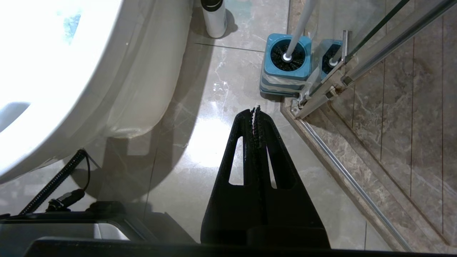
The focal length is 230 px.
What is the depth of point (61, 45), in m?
0.47
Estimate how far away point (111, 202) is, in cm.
58.1
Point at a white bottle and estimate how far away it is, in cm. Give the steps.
Position in the image: (213, 14)
Opposite edges: (204, 19), (226, 15)
Size in the image = sqrt((226 - 204)^2 + (19 - 15)^2) = 22 px
Physical size ≈ 6.0 cm
Depth = focal length * physical size / size in the image = 230 * 6.0 / 22 = 62.7 cm
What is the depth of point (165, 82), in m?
0.62
